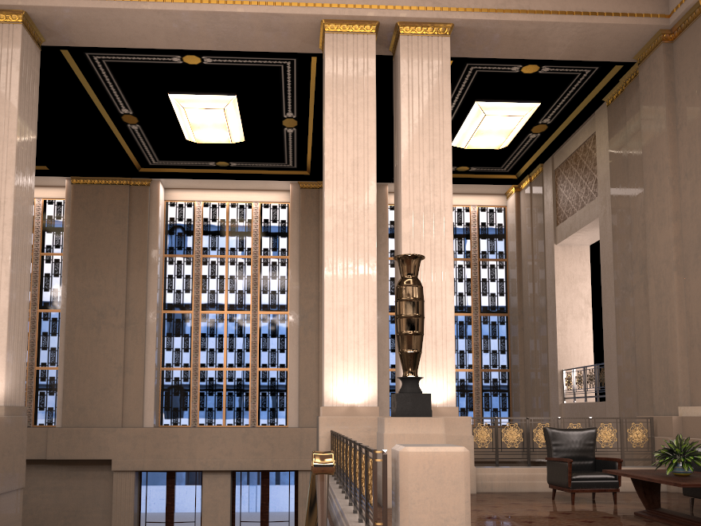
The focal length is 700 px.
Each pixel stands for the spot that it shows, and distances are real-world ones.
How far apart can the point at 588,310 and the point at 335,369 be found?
7.40 meters

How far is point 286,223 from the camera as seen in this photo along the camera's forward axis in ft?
55.8

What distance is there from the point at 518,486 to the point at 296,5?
7.00 metres

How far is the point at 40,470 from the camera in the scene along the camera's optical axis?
1504cm

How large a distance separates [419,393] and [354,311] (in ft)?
6.07

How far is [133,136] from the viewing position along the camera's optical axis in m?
14.3

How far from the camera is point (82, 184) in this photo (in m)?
16.2

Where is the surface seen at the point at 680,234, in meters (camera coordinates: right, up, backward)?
(4.51, 0.37, -9.81)

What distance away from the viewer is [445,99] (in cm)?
996

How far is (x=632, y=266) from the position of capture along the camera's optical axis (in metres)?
11.1

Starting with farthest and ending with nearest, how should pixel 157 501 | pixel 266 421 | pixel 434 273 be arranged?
1. pixel 266 421
2. pixel 157 501
3. pixel 434 273

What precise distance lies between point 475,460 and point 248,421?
8.04 metres

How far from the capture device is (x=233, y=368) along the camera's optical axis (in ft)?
53.0

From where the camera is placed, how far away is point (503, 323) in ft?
55.4

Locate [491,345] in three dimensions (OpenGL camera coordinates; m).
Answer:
(3.36, -1.98, -16.77)

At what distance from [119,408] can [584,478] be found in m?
10.8

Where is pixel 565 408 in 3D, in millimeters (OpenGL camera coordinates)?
(4254, -2877, -13777)

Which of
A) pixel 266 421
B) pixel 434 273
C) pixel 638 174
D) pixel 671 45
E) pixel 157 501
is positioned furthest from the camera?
pixel 266 421

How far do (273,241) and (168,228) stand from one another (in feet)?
8.23

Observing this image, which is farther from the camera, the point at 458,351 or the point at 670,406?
the point at 458,351

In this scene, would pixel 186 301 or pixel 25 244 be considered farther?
pixel 186 301

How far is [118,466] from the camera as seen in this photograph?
47.7ft
